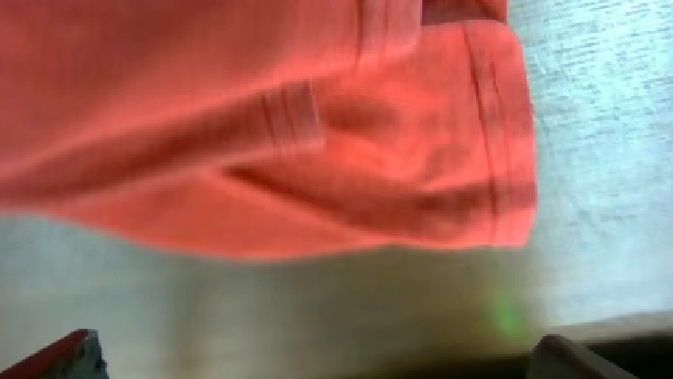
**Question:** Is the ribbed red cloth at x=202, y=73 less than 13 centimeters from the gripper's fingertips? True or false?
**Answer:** True.

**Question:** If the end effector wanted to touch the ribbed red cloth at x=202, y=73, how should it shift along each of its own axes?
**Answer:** 3.1 centimeters to the left; 4.0 centimeters up; 6.1 centimeters forward.

